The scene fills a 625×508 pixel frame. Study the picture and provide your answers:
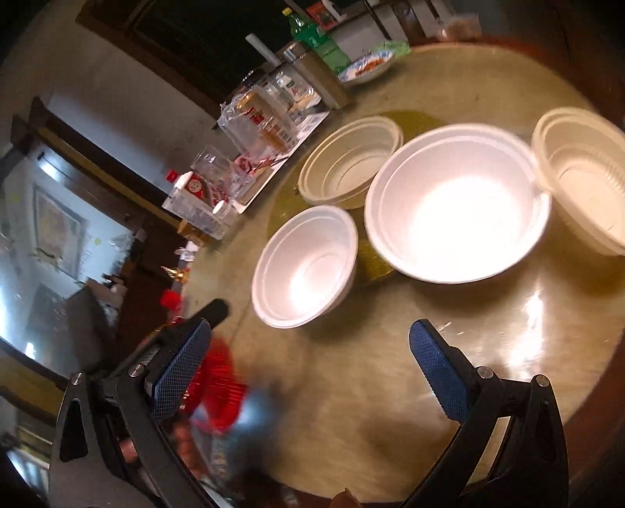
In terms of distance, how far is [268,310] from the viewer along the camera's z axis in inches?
9.66

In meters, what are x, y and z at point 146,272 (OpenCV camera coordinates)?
(-1.003, 0.100, 1.236)

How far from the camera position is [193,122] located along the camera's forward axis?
1.381 m

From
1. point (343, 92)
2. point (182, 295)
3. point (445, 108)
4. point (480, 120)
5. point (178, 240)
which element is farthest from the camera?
point (178, 240)

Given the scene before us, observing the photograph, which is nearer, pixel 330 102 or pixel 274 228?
pixel 274 228

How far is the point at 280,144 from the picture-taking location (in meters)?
0.499

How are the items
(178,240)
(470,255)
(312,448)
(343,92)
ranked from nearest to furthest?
(470,255), (312,448), (343,92), (178,240)

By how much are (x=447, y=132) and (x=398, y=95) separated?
31.2cm

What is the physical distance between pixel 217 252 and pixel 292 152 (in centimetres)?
29.7

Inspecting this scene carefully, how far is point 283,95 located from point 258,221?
13.39 inches

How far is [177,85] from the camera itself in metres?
1.124

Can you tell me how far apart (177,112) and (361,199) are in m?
1.728

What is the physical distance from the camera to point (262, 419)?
10.12 inches

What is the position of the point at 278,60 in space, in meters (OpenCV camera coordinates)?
(-0.194, -1.215, 1.125)

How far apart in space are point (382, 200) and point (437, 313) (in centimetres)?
11.5

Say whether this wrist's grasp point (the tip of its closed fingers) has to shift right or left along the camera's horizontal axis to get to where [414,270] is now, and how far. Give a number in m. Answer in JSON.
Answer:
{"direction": "right", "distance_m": 0.064}

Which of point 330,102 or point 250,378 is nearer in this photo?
point 250,378

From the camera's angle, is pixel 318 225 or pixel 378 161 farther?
pixel 378 161

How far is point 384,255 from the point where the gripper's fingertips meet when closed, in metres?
0.071

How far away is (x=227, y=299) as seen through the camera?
0.435m

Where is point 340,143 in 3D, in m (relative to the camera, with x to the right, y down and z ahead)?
(0.044, -0.160, 0.317)

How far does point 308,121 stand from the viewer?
0.554 metres

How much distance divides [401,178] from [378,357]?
0.171m

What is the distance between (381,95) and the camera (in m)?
0.429

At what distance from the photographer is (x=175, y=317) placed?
1.879 ft

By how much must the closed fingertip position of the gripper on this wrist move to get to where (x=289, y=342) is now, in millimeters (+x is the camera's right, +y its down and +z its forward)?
(-27, 74, 166)

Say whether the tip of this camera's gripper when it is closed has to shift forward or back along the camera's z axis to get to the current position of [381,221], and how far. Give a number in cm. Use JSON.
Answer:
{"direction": "forward", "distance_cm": 5.9}
